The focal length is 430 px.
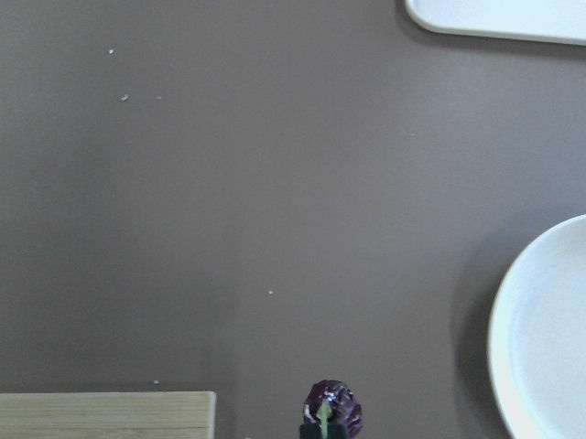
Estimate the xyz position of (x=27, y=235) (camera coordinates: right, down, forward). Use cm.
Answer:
(-20.0, 1.0, 32.0)

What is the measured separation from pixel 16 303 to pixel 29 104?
16.3 centimetres

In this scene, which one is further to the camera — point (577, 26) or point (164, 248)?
point (577, 26)

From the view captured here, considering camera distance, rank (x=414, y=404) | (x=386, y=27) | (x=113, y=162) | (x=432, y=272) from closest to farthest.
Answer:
(x=414, y=404) < (x=432, y=272) < (x=113, y=162) < (x=386, y=27)

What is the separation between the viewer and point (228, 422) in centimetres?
28.5

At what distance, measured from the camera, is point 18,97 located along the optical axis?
352 mm

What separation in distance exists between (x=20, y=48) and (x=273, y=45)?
0.715 feet

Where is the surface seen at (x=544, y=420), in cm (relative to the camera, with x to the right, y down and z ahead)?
(16.8, 13.3, 28.4)

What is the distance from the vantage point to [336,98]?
1.167 feet

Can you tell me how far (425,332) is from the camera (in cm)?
30.4

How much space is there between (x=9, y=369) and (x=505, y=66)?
1.489 ft

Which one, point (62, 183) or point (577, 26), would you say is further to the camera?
point (577, 26)

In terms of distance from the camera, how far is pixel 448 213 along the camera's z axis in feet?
1.08

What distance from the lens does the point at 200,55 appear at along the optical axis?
14.39 inches

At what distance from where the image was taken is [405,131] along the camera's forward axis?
0.35 meters

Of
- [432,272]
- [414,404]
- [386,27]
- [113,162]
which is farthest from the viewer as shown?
[386,27]

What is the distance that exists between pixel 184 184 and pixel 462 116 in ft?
0.77

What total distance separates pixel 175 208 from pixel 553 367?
295mm

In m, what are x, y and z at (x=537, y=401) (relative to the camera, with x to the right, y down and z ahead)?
(0.165, 0.122, 0.288)

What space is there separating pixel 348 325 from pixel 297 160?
13.3 centimetres

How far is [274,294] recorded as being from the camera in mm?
310

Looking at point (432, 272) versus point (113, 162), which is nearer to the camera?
point (432, 272)

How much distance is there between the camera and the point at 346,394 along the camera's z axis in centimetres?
16.7
